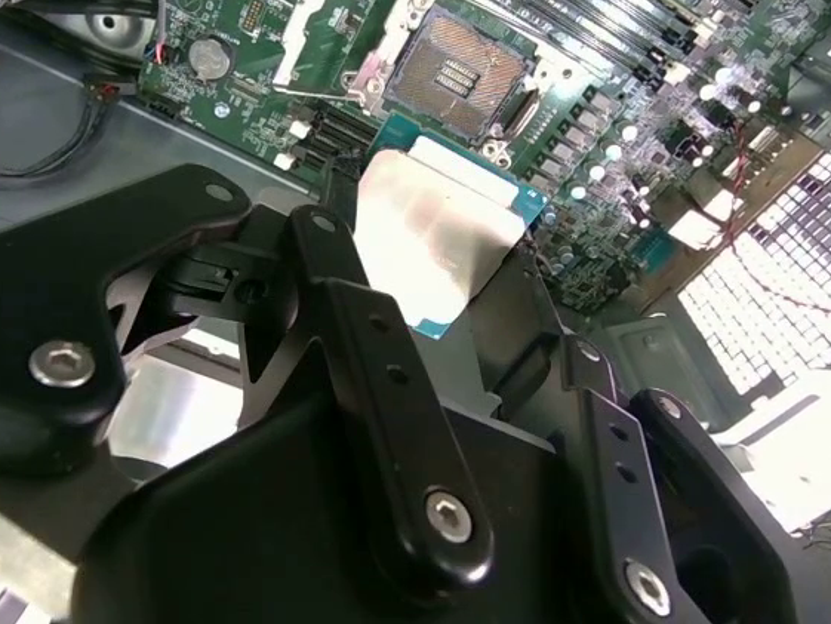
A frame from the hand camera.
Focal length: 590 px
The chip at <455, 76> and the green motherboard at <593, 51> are 68 millimetres apart.
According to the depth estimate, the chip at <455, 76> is 293 millimetres from the camera.
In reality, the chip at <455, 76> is 56 millimetres wide.
